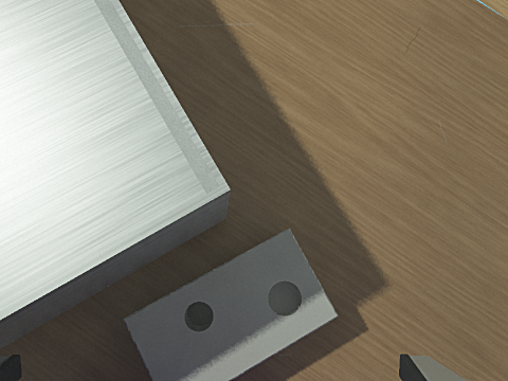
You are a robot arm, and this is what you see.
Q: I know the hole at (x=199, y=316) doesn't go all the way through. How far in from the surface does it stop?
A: 1.3 centimetres
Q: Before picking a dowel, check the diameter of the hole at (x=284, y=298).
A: 1.1 centimetres
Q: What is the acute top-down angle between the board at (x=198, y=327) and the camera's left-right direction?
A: 29 degrees
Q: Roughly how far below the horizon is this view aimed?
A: 78 degrees
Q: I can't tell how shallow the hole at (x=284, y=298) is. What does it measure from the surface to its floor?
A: 0.5 centimetres
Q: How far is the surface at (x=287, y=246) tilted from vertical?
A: 90 degrees
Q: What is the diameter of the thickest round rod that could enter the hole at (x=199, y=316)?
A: 0.9 centimetres
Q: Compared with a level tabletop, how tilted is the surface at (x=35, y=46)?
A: 0 degrees
